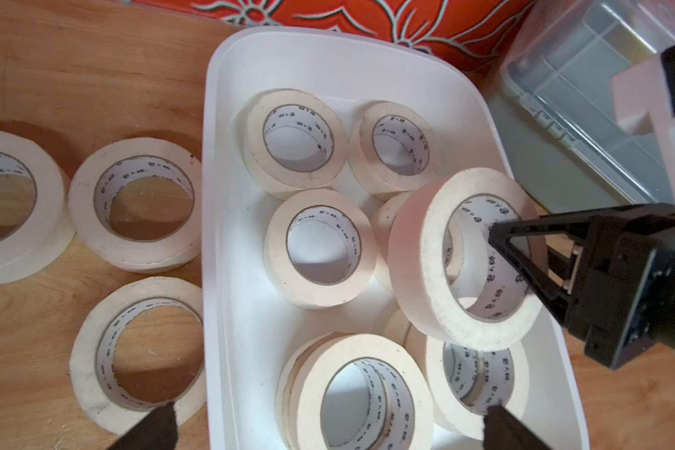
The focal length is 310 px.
what move, relative to the hand itself, reaches the tape roll at pixel column 132, row 159
left 0.178 meters, up 0.022 meters and forward 0.229 meters
